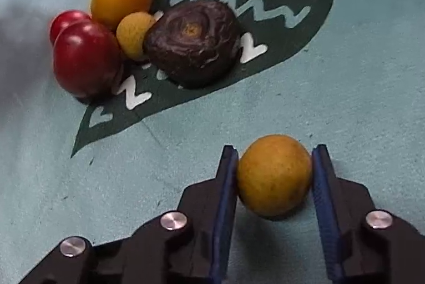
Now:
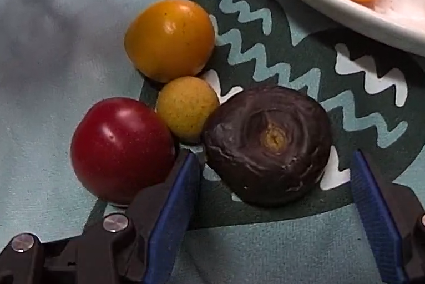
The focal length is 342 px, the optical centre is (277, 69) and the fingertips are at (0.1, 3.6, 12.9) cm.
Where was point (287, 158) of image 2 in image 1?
[201, 38]
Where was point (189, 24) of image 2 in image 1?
out of view
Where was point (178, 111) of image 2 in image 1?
[127, 35]
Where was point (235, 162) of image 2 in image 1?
[166, 51]
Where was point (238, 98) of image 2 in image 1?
[166, 14]
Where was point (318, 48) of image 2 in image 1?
out of view
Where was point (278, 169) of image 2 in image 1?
[196, 46]
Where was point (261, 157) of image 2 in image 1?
[182, 42]
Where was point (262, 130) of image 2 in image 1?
[182, 28]
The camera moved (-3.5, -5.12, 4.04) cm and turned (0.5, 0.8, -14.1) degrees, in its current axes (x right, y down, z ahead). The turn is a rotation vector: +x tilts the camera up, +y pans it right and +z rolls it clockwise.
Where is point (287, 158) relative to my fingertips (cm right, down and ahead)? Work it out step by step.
Match in image 1: (201, 38)
Lens distortion: small
Corrected for the turn = (201, 38) rotated by (-0.5, -0.8, 14.1) degrees = (206, 23)
Parallax in y = 23 - 158 = -135 px
Pixels from centre = 23 - 69 = -46 px
Depth = (focal length * move down - pixels from centre * move ahead) / parallax = (342 * (-5.12) - (-46) * 4.04) / (-135) = (-1751.04 - (-185.84)) / (-135) = -1565.2 / (-135) = 11.6 cm
Right of the camera = (x - centre x) * depth / focal length = (287 - 277) * 11.6 / 342 = 0.3 cm
Down from the camera = (y - centre y) * depth / focal length = (158 - 69) * 11.6 / 342 = 3.0 cm
From the fingertips = (right, down, depth) - fingertips = (0.3, 3.0, 11.6) - (0.1, 3.6, 12.9) = (0.2, -0.6, -1.3) cm
Would the fingertips close on that exact spot? yes
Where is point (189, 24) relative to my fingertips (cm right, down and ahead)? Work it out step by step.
Match in image 1: out of view, so can't triangulate
Depth: about 13.5 cm
Right of the camera = (x - centre x) * depth / focal length = (189 - 277) * 13.5 / 342 = -3.5 cm
Down from the camera = (y - centre y) * depth / focal length = (24 - 69) * 13.5 / 342 = -1.8 cm
From the fingertips = (right, down, depth) - fingertips = (-3.5, -1.8, 13.5) - (0.1, 3.6, 12.9) = (-3.6, -5.4, 0.6) cm
Would the fingertips close on that exact spot? no
